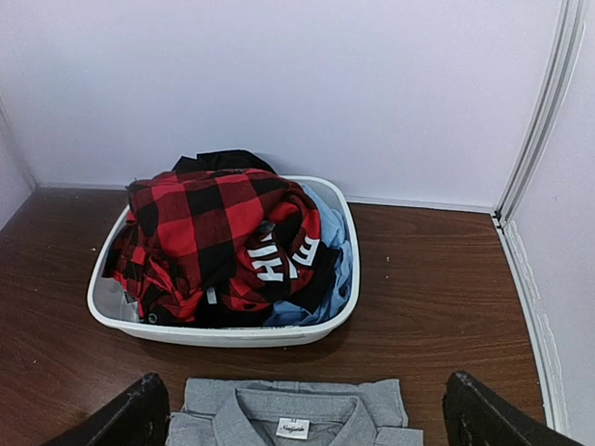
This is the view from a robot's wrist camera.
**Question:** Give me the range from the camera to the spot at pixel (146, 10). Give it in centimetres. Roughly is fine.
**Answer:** 42 cm, roughly.

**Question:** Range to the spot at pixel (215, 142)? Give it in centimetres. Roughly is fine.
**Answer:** It's roughly 58 cm from the lens.

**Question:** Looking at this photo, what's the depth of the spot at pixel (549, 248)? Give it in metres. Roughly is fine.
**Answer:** It's 0.43 m away.

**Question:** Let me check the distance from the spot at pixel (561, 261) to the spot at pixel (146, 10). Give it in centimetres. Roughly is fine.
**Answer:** Best guess: 78 cm.

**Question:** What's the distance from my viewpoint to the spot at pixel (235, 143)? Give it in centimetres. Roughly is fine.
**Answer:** 58 cm, roughly.

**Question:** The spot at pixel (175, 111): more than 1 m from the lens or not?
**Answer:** No

